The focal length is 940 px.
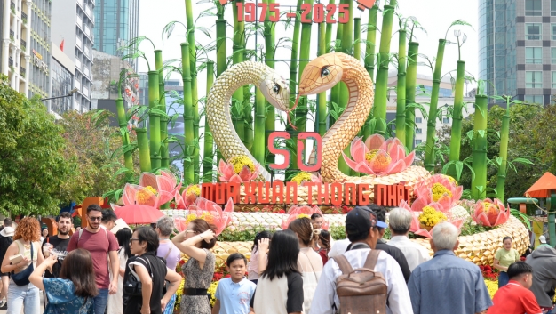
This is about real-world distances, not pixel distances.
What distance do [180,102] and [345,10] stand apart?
4470 mm

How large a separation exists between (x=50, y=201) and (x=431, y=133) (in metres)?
14.1

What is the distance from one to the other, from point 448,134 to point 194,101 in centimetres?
3302

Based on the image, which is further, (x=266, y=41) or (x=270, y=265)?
(x=266, y=41)

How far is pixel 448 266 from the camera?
5.57m

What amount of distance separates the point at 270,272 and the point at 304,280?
0.62 metres

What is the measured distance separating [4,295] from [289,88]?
8537 mm

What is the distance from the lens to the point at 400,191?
19218 mm

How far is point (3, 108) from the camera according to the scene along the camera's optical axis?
26593mm

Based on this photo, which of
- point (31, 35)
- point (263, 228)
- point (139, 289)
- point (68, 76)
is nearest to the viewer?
point (139, 289)

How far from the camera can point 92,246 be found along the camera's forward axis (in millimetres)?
9979

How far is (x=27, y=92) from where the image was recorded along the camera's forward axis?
2447 inches

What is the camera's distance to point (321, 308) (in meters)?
5.20

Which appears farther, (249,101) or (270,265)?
(249,101)

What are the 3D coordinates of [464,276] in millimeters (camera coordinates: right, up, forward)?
(1097, -698, 5539)

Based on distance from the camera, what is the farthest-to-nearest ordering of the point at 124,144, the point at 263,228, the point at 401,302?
the point at 124,144 → the point at 263,228 → the point at 401,302

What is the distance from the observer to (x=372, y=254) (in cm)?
510

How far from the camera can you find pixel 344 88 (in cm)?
2321

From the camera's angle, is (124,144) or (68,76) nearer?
(124,144)

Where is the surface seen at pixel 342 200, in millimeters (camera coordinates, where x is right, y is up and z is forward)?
(1287, -870, 18864)

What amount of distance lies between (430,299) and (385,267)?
56 cm

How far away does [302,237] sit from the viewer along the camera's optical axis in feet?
21.3

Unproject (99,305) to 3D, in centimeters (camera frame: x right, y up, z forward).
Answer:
(-184, -152, 966)
